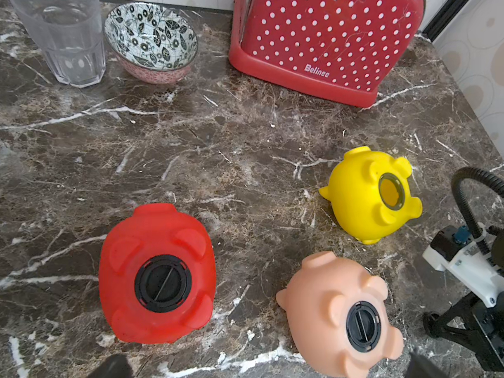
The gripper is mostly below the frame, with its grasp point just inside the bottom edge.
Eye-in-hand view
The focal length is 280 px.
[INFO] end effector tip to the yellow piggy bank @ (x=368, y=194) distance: 282 millimetres
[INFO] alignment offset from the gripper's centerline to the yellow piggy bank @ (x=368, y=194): 124 millimetres right, 45 millimetres down
